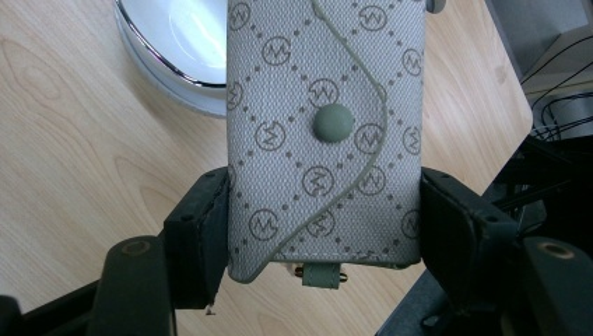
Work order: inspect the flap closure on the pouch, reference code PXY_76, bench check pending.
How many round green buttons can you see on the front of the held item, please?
There is one round green button.

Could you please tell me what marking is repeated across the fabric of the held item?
Circled letters resembling M or W

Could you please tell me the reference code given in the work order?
PXY_76

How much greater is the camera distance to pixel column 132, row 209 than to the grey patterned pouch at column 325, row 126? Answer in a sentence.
The gap is 14.5 cm.

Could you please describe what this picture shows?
A black gripper holds a grey patterned pouch with a green button above a light wood-grain table, with a shiny-rimmed white round container at the upper left.

